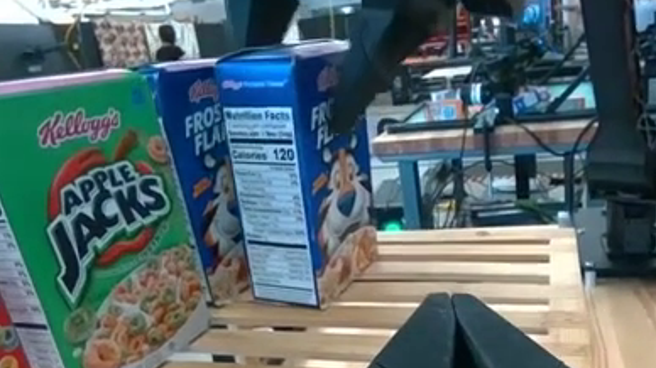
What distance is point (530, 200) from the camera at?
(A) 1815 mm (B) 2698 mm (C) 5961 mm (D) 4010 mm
B
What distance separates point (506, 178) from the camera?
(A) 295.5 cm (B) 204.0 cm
A
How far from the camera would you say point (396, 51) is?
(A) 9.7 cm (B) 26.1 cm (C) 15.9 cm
B
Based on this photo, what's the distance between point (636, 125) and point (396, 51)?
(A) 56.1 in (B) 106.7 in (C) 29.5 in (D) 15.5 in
D
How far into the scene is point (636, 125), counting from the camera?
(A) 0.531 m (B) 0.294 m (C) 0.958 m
A
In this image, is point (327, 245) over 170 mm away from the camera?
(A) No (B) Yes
B
